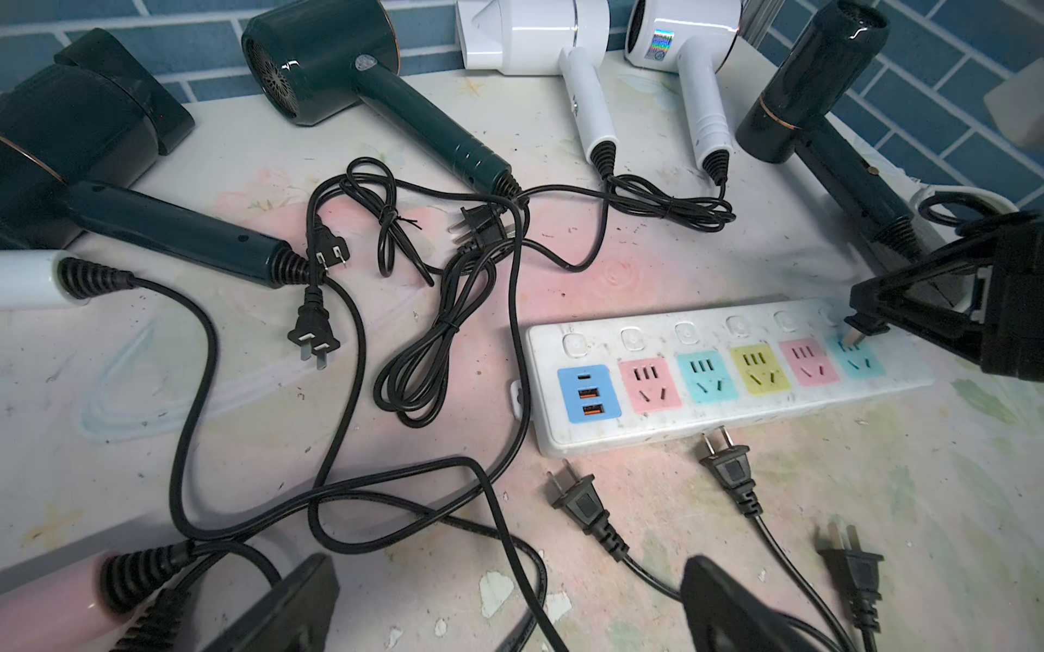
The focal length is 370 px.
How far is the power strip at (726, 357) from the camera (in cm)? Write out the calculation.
True size ≈ 7.8 cm
Opposite edges: (718, 308), (737, 424)
Size in pixels = √((737 - 718)² + (424 - 308)²) = 118 px
Depth = focal length × true size / size in pixels = 370 × 7.8 / 118 = 24.5 cm
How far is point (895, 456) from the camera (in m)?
0.267
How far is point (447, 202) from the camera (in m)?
0.312
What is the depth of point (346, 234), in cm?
28.5
